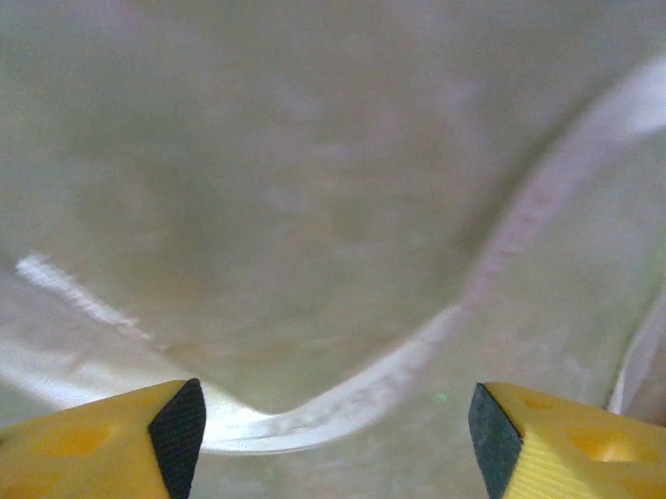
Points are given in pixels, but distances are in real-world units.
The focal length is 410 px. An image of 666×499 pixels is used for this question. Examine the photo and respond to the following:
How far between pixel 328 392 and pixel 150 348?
6.0 cm

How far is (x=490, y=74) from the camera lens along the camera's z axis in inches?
3.97

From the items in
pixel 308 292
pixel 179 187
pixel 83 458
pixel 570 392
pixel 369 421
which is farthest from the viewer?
pixel 570 392

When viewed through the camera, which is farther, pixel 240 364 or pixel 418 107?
pixel 240 364

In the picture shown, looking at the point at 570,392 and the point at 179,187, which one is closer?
the point at 179,187

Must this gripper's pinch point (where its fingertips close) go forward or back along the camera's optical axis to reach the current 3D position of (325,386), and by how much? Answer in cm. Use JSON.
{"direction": "forward", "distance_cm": 4.1}

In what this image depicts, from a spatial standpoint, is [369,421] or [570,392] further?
[570,392]

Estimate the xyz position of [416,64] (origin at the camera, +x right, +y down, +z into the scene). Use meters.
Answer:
(0.019, -0.043, 0.095)

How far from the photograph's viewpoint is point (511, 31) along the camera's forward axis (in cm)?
9.7

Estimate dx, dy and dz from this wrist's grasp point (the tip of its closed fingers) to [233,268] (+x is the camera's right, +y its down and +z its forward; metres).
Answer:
(-0.027, -0.025, 0.011)

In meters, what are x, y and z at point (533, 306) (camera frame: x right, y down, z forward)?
(0.073, 0.021, 0.148)

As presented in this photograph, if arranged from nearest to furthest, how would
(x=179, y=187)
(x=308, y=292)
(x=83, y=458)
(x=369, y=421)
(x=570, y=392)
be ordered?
(x=83, y=458), (x=179, y=187), (x=308, y=292), (x=369, y=421), (x=570, y=392)

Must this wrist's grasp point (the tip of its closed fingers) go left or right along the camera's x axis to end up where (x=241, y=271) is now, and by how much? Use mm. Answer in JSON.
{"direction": "left", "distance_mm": 25}

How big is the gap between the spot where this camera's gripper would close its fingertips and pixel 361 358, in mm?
41

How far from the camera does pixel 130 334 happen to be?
10.6cm

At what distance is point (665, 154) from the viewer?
131 millimetres

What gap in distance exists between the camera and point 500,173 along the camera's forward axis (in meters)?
0.116

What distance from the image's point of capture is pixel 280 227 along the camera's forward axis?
0.342ft

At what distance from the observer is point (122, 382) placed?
11.2 centimetres

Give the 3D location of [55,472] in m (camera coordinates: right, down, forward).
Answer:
(-0.040, 0.032, 0.058)

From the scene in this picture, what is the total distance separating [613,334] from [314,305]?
137 mm

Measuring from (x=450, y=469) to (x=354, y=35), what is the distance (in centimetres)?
18.5

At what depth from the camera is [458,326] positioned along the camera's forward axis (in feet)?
0.464

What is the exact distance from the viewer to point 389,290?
12.4 centimetres

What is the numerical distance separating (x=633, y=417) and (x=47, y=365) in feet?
0.869

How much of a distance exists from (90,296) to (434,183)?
0.092 m

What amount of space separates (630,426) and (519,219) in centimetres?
7.0
